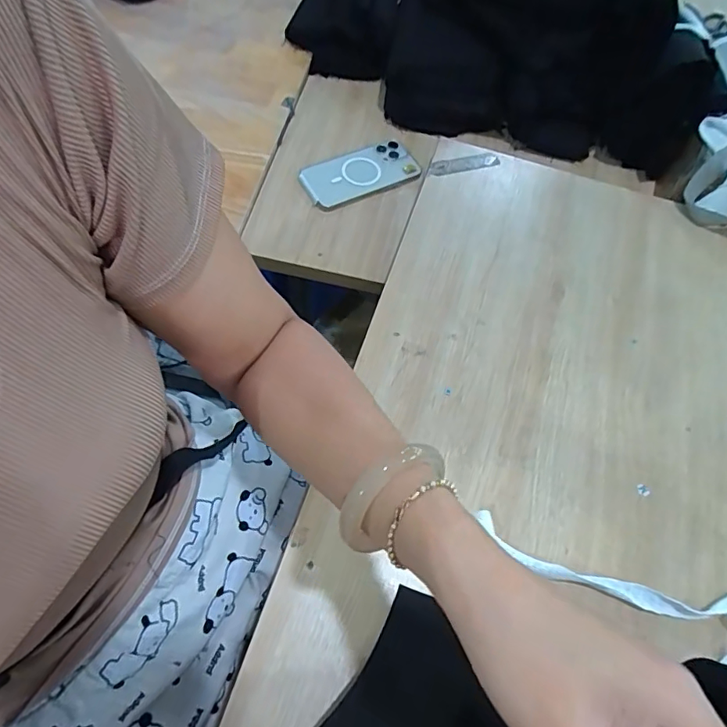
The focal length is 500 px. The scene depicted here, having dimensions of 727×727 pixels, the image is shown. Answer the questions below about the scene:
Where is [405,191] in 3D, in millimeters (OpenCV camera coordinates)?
(57, -235, 685)

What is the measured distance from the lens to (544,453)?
0.482 m

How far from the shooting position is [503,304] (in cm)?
56.2

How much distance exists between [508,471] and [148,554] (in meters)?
0.316

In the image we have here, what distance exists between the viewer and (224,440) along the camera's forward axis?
457 millimetres

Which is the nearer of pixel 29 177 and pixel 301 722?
pixel 29 177

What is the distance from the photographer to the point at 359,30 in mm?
728

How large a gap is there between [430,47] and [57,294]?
68.2 centimetres

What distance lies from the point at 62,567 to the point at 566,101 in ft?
2.688

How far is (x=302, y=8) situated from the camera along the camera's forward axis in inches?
29.69

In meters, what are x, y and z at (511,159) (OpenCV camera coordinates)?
(0.201, -0.277, 0.680)

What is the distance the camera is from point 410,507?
0.237 meters

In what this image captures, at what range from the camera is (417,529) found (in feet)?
0.759

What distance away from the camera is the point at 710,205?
63.4 cm

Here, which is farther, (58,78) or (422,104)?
(422,104)

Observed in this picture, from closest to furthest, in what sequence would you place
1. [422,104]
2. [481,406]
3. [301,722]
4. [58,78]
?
1. [58,78]
2. [301,722]
3. [481,406]
4. [422,104]

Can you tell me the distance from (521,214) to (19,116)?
0.561m

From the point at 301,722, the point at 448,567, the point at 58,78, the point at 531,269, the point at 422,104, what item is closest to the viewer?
the point at 58,78

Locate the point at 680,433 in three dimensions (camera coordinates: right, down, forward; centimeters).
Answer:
(32.3, 7.1, 50.9)

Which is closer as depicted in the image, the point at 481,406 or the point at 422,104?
the point at 481,406

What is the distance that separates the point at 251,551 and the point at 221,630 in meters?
0.071

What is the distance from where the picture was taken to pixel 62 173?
0.187 meters

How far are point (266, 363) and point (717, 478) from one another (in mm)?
454
